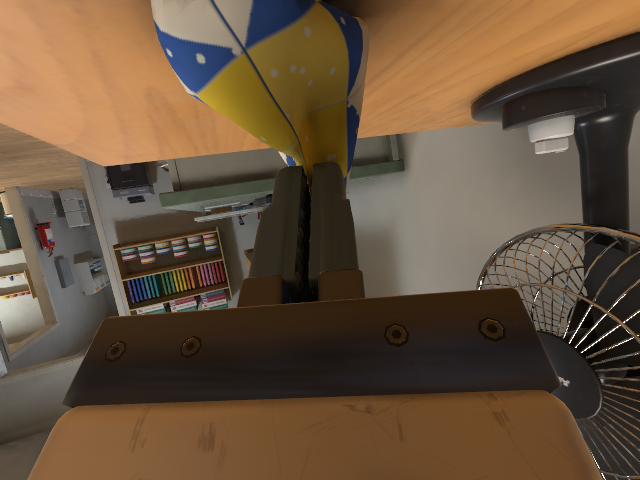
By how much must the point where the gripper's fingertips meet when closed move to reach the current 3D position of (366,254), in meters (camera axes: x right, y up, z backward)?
(0.175, -0.071, -1.033)

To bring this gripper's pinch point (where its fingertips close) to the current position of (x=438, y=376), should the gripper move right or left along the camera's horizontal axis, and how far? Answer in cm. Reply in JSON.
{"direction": "right", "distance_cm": 2.3}

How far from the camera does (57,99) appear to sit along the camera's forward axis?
0.507 ft

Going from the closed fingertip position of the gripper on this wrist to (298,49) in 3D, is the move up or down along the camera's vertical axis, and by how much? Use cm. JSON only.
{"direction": "up", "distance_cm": 3.8}

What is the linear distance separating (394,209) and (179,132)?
2.457 feet

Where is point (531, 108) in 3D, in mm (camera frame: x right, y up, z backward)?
(166, 103, -244)

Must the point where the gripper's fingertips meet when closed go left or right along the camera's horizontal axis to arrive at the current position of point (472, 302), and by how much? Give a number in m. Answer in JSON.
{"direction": "right", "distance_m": 0.033}

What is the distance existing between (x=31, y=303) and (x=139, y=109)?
8.373 metres

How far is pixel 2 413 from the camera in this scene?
119.03 inches

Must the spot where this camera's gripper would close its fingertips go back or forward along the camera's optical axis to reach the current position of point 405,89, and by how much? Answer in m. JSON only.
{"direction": "forward", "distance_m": 0.104}

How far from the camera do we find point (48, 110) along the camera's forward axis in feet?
0.544

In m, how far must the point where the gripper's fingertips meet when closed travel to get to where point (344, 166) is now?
0.019

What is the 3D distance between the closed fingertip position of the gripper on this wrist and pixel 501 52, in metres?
0.161

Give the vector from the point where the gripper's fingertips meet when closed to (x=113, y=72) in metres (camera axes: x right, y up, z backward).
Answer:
(-0.089, 0.057, -0.007)

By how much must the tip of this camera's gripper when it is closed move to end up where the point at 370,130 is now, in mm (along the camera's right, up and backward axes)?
(63, 117, -248)

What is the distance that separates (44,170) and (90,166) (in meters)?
1.190

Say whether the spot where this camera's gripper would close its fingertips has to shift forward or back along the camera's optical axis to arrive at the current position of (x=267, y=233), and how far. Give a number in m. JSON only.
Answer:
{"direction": "back", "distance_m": 0.036}

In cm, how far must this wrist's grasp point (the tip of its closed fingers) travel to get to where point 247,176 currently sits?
62.7

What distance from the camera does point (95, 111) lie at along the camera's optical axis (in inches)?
7.00

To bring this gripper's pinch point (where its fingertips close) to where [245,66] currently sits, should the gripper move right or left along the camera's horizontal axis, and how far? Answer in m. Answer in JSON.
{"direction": "left", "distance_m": 0.020}
